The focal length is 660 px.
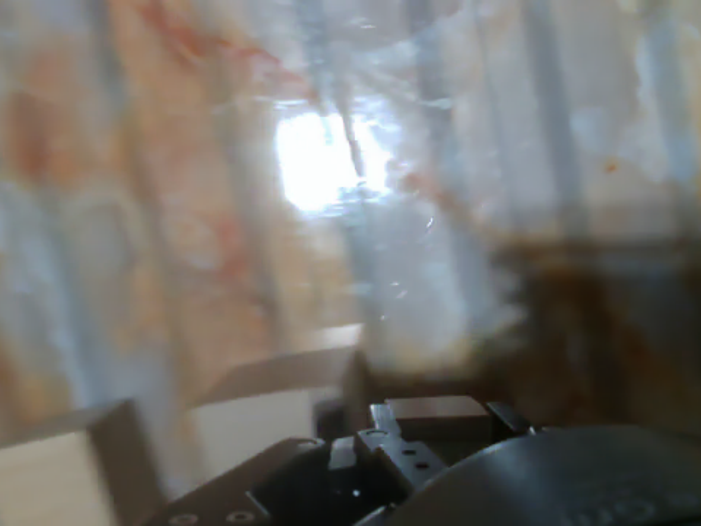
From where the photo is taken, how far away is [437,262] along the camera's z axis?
285mm

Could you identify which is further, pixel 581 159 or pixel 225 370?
pixel 225 370

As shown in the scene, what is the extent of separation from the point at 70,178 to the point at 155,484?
0.145 m

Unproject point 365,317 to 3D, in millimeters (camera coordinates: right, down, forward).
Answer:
(7, 24, 290)

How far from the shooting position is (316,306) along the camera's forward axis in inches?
11.49

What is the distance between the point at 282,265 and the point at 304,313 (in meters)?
0.024

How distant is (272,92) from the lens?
0.283m

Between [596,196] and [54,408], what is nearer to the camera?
[596,196]

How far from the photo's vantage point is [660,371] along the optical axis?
28.1 cm

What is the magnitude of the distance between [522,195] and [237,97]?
12.8cm

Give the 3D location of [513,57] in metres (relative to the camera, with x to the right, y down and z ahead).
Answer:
(0.066, -0.083, 0.272)

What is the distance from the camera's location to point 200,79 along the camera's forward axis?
0.285 metres

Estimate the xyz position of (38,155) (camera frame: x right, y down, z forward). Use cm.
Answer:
(-14.2, -4.9, 29.7)

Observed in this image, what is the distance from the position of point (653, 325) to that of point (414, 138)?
12.6 cm

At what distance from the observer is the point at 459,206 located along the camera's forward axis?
0.922ft

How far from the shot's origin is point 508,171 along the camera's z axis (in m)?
0.277

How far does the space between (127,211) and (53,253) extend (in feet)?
0.137

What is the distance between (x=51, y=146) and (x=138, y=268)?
6.7cm

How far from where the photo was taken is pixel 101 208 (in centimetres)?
29.7

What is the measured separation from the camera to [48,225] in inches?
11.82

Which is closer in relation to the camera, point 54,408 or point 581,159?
point 581,159
